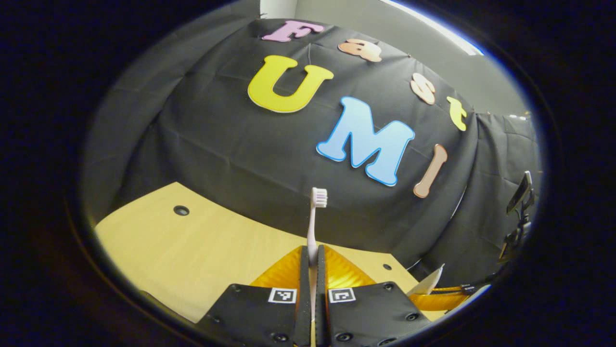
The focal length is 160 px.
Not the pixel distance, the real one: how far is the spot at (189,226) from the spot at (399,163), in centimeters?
91.0 cm.

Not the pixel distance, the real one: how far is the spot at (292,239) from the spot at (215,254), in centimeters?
33.8 cm.

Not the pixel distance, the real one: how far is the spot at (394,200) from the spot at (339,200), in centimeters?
30.3 cm.

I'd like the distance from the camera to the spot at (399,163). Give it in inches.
26.0 in.

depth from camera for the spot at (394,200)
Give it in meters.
0.689 m.

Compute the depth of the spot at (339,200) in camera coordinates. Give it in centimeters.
66.3 cm.

